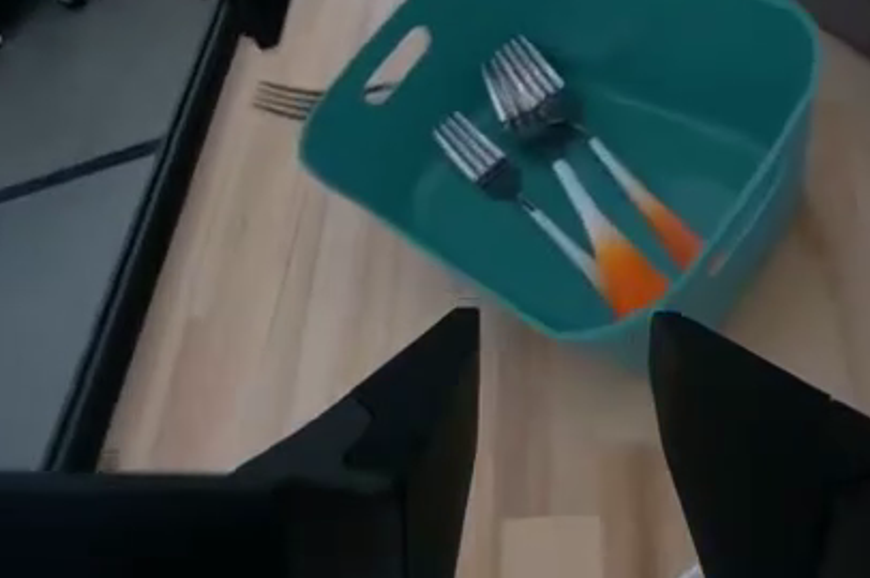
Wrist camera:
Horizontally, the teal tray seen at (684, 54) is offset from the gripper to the right.
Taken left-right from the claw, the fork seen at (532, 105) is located 0.2 centimetres to the left.
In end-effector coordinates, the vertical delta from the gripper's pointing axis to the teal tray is 2.5 centimetres up.
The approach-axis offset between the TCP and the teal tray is 20.6 centimetres.
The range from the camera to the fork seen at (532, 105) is 34.6 centimetres.
